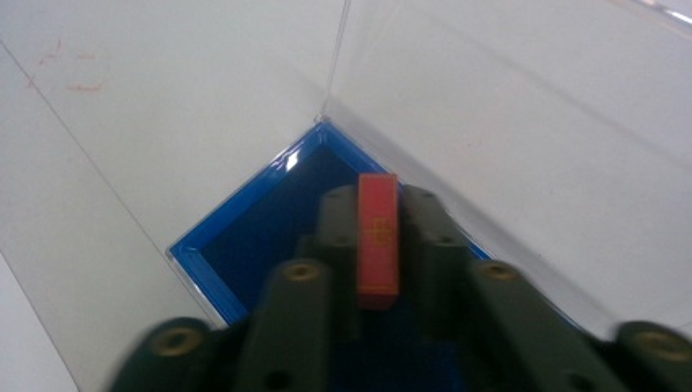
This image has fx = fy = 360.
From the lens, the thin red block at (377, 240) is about 92 millimeters away.
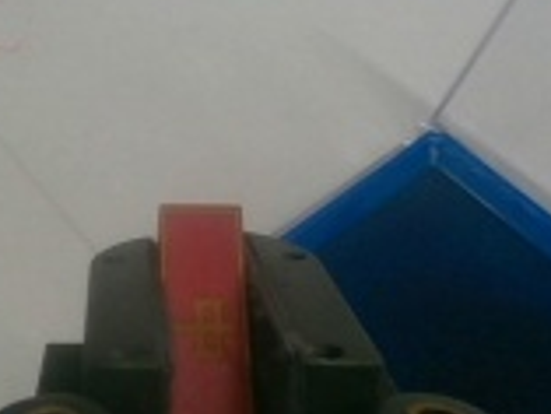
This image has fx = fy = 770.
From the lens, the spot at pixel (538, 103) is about 248 millimeters away.
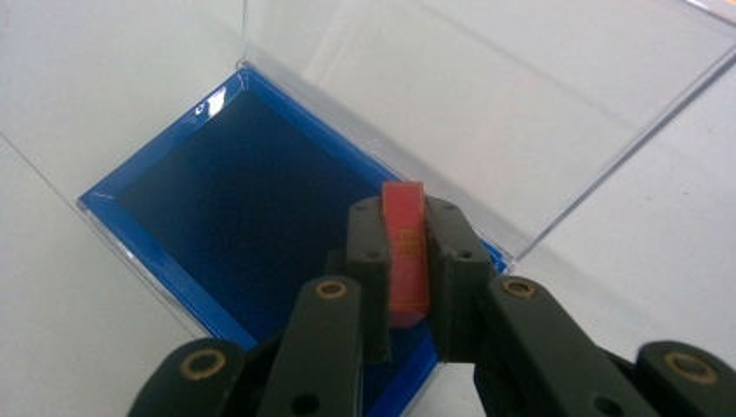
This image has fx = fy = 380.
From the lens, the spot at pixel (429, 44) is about 189 millimeters away.
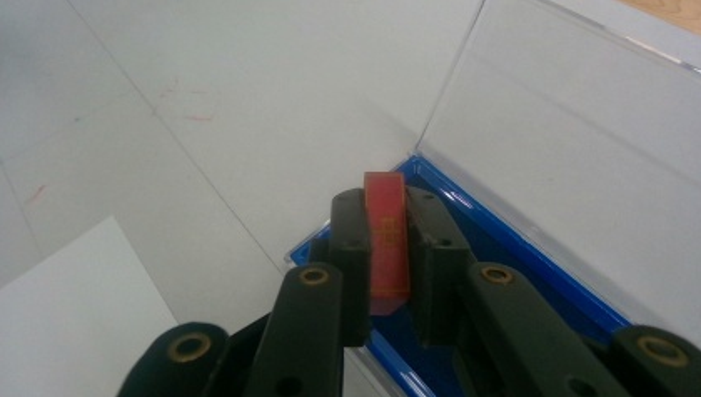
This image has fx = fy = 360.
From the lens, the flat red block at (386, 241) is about 93 millimeters away.
